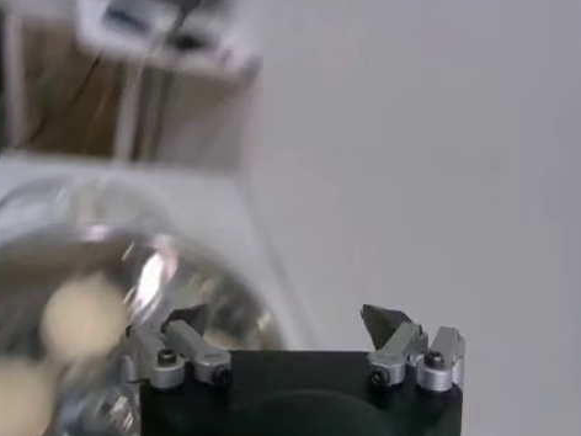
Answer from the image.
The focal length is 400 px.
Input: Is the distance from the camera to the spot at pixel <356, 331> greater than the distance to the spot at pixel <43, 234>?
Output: Yes.
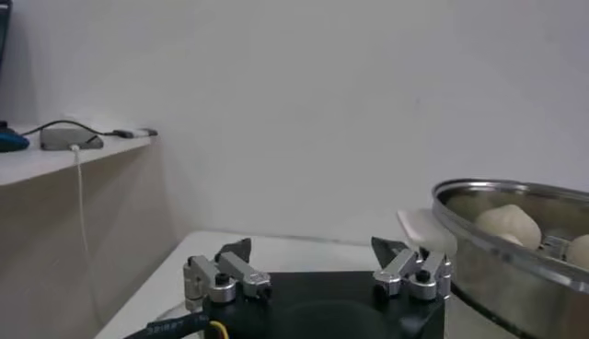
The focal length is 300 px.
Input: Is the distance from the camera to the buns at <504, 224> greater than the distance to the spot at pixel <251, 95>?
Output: No.
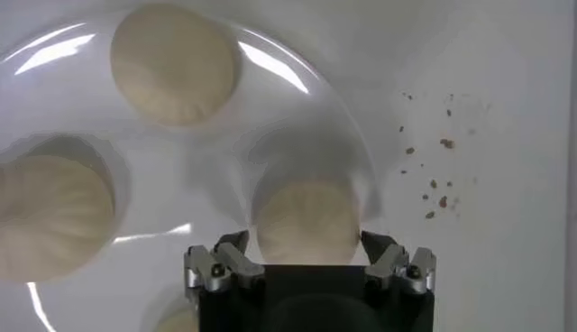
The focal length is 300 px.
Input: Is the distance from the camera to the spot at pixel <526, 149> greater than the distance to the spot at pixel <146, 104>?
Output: Yes.
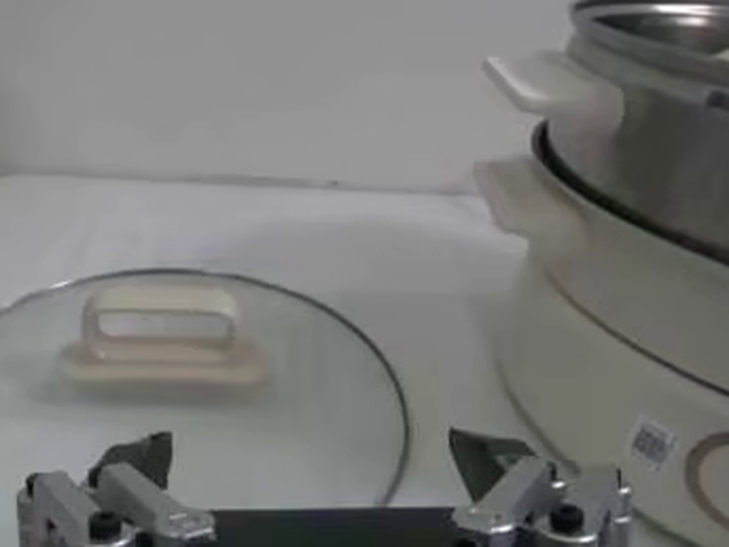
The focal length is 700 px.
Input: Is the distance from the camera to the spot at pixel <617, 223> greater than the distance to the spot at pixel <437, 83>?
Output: No.
